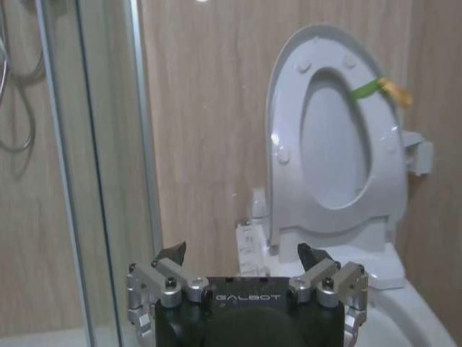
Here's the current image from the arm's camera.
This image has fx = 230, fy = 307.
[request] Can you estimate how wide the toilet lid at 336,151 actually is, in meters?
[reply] 0.370
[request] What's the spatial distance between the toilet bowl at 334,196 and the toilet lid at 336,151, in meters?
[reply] 0.106
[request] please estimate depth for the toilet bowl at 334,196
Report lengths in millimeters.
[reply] 725
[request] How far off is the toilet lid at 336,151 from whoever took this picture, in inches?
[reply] 28.0
